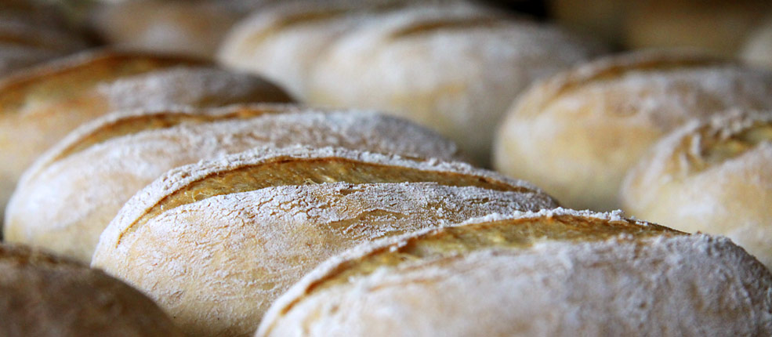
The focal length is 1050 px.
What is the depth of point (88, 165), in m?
0.533
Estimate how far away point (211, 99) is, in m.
0.696
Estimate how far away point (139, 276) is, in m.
0.432
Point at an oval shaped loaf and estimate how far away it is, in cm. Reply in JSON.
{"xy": [174, 143], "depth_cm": 53.2}
